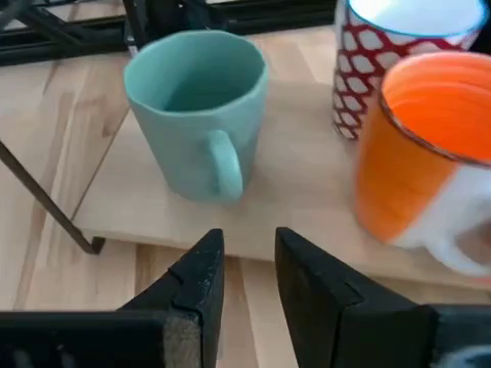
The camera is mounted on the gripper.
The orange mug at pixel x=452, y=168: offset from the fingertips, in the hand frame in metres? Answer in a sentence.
Your fingertips get to the orange mug at pixel x=452, y=168 if you move the hand 0.094m right, 0.011m up and 0.045m forward.
